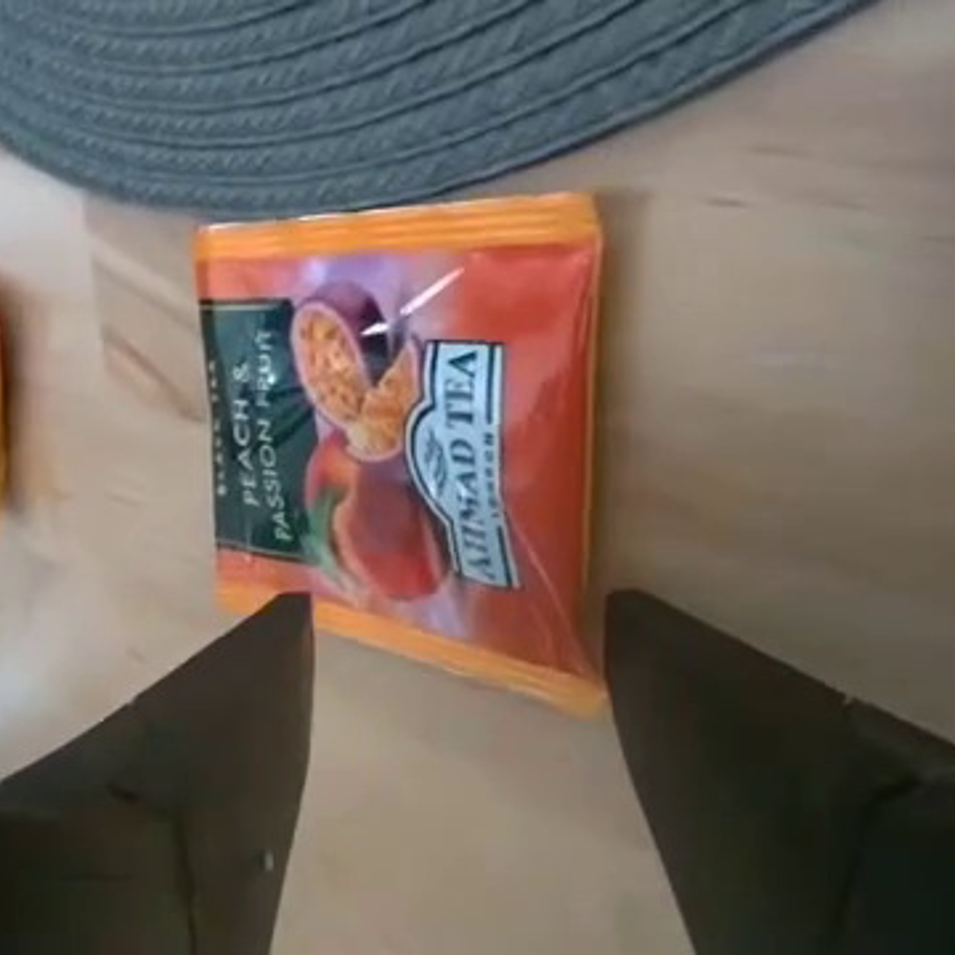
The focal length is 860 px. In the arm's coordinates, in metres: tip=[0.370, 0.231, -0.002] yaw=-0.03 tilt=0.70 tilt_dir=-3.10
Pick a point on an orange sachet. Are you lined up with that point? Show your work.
Orange sachet: pixel (407, 439)
Going straight down, the gripper lands at: (494, 616)
Error right in the image ~ -0.015 m
Error up in the image ~ 0.022 m
Image right, in the arm's axes = (cos(yaw), sin(yaw)) = (cos(-0.03), sin(-0.03)) = (1.000, -0.030)
Image up, in the arm's axes = (-sin(yaw), cos(yaw)) = (0.030, 1.000)
Move = error right * image right + error up * image up = -0.015 * (1.000, -0.030) + 0.022 * (0.030, 1.000) = (-0.014, 0.022) m
Target = tip + move = (0.370, 0.231) + (-0.014, 0.022) = (0.356, 0.253) m
Distance to move = sqrt((-0.014)**2 + 0.022**2) = 0.026 m
Lined up (within 0.02 m)? 0.026 >= 0.02, so no
